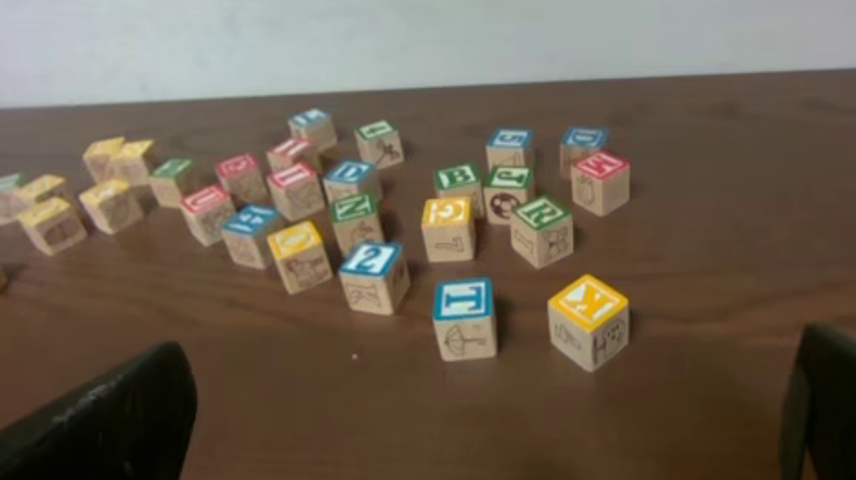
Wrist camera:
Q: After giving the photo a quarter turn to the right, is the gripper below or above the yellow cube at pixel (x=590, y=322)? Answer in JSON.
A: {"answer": "above"}
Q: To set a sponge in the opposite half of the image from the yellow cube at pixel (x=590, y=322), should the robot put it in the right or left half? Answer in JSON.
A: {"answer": "left"}
